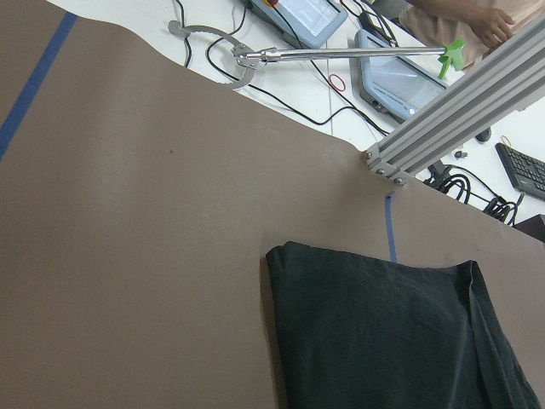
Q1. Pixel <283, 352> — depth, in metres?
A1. 0.327 m

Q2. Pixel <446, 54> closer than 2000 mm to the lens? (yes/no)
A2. yes

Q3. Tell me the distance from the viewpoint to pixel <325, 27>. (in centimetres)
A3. 80.6 cm

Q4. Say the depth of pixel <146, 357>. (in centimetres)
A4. 27.4 cm

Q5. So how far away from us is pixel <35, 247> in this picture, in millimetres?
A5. 268 mm

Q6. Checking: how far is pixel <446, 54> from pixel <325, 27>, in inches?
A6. 15.3 in

